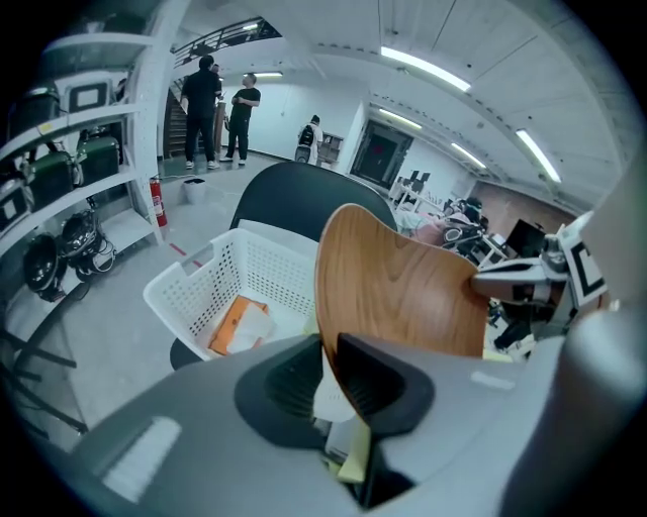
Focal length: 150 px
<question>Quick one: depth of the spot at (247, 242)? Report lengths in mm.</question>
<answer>Approx. 345 mm</answer>
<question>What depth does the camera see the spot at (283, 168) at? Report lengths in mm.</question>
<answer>Approx. 353 mm</answer>
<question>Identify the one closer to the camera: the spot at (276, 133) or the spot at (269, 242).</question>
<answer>The spot at (269, 242)</answer>
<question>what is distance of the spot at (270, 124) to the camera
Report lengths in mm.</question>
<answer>Approx. 3287 mm</answer>
